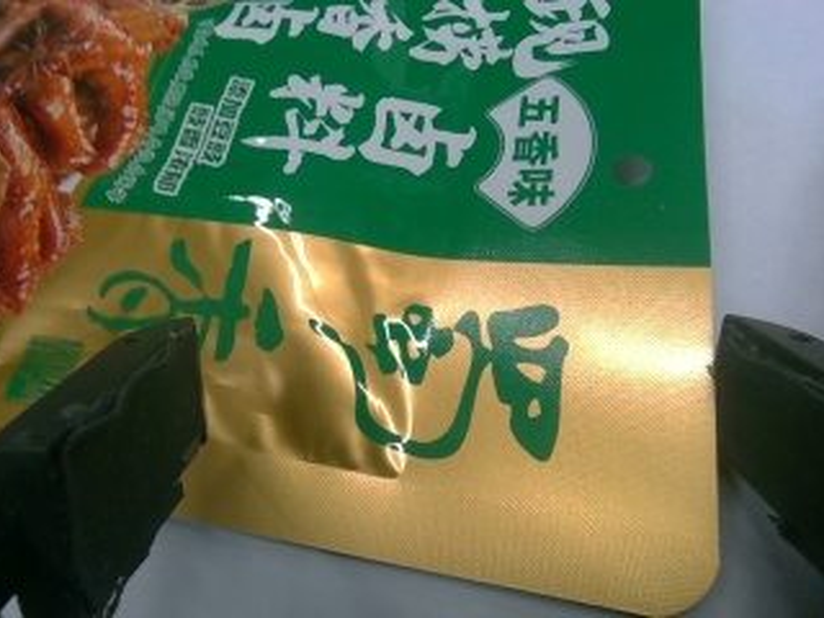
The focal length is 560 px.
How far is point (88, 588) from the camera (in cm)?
6.2
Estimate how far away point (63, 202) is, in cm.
12.8
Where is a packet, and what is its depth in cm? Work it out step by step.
Position in the image: (402, 194)
Edge pixels: (27, 309), (711, 309)
Size in pixels = 711 - 27 = 684 px
True size ~ 13.9 cm
Distance from the camera = focal length * true size / size in pixels = 560 * 13.9 / 684 = 11.4 cm
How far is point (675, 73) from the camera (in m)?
0.125
